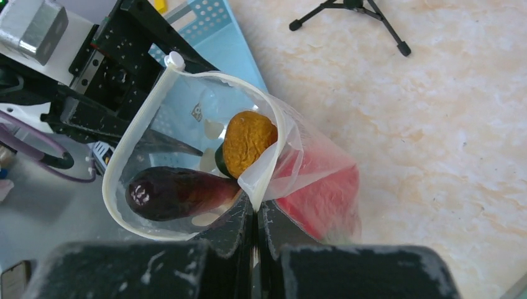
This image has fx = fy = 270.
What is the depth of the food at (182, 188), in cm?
21.5
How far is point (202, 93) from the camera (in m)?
0.248
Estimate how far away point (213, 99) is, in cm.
25.5
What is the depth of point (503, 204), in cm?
32.4
